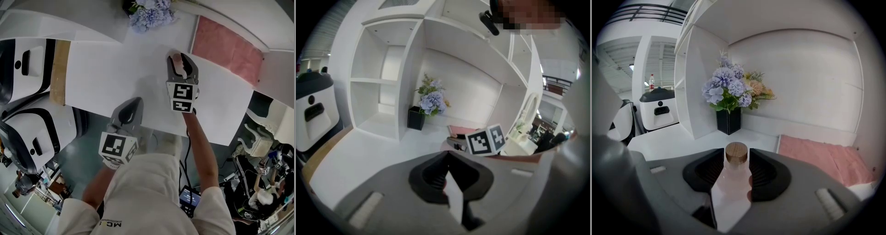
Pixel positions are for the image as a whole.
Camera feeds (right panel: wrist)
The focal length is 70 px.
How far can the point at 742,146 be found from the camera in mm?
94

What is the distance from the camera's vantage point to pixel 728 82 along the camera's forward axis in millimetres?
163

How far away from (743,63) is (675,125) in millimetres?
556

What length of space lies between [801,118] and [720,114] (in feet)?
1.114

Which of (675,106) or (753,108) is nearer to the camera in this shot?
(753,108)

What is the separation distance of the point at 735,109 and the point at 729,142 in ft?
0.466

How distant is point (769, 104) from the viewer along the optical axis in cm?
28.5

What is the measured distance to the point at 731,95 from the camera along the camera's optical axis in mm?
188

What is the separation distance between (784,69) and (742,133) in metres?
0.328

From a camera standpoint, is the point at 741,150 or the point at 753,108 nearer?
the point at 741,150

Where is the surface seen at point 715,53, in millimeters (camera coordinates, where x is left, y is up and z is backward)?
(112, 295, -252)

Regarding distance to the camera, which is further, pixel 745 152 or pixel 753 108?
pixel 753 108

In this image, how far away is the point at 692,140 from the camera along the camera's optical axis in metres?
0.247

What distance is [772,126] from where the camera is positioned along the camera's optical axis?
28.3cm

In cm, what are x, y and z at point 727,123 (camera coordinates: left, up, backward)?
(4.8, -3.3, -28.8)

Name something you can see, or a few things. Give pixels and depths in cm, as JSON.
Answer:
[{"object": "small bottle", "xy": [736, 154], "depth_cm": 8.3}]

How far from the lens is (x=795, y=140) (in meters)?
0.216

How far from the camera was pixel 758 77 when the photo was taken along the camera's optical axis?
0.279 meters
